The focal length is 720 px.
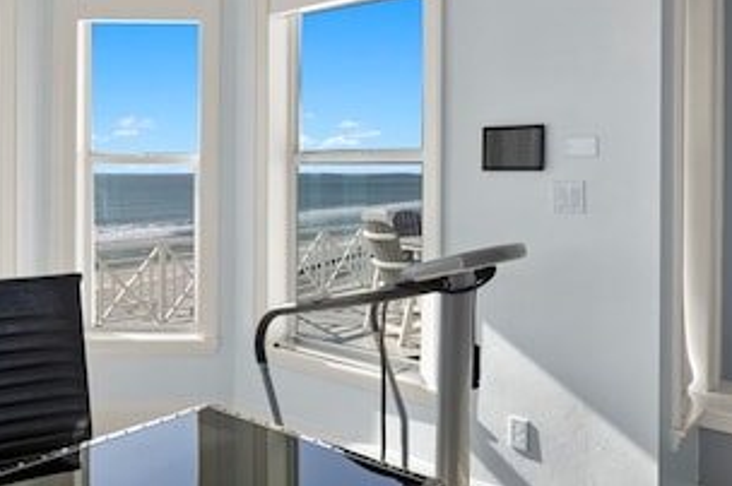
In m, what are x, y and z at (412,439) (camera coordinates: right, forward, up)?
(0.18, 3.13, -0.81)

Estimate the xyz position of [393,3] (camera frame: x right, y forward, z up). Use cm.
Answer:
(12, 320, 108)

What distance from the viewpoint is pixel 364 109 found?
3.35m

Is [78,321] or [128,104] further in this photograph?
[128,104]

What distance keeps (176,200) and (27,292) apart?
5.98 feet

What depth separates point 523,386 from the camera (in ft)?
9.09

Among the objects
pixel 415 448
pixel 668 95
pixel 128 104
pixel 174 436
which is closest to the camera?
pixel 174 436

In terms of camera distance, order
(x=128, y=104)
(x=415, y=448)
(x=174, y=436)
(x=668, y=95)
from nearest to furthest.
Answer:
1. (x=174, y=436)
2. (x=668, y=95)
3. (x=415, y=448)
4. (x=128, y=104)

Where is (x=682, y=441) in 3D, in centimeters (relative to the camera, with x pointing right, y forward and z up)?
(109, 270, -68)

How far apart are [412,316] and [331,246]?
0.54 metres

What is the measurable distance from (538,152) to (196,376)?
7.05 feet

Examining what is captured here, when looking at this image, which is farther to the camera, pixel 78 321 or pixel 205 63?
pixel 205 63

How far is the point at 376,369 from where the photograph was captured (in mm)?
3325

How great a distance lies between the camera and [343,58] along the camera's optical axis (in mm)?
3417

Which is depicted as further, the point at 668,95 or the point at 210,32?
the point at 210,32

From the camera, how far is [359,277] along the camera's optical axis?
3557 mm

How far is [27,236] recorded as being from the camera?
3.55m

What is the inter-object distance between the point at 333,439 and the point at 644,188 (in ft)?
5.91

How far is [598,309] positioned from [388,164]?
1.13 meters

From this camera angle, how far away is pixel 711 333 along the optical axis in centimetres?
315

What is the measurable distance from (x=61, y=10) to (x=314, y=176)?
5.10 feet

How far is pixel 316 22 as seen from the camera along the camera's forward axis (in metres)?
3.49

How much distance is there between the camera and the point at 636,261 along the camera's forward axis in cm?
250
